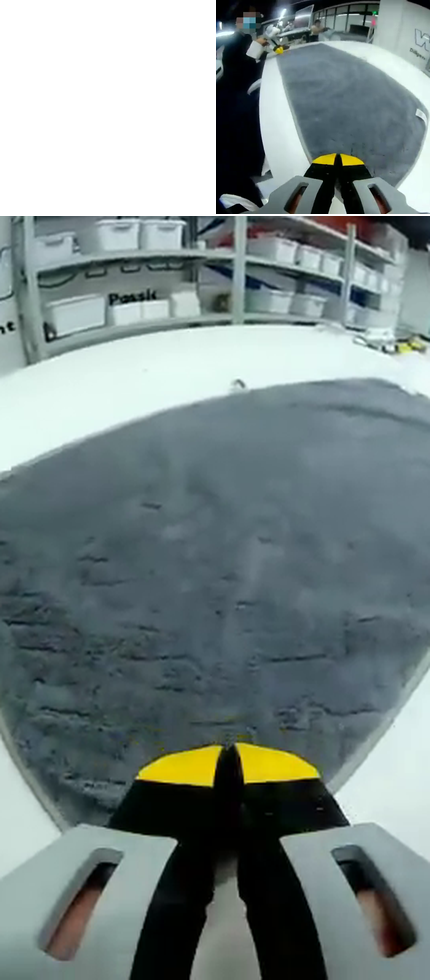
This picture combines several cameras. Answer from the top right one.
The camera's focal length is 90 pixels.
What's the length of the vector from point column 286, row 57 to the towel @ column 356, row 102?
Roughly 39.9 centimeters
Pick the nearer of point column 377, row 92 and point column 286, row 57.
Point column 377, row 92
From this vantage point, how far off is point column 293, row 51?
Roughly 45.0 centimeters
Which is closer to where the photo was taken from, point column 350, row 139 or the towel @ column 356, row 102?
Point column 350, row 139
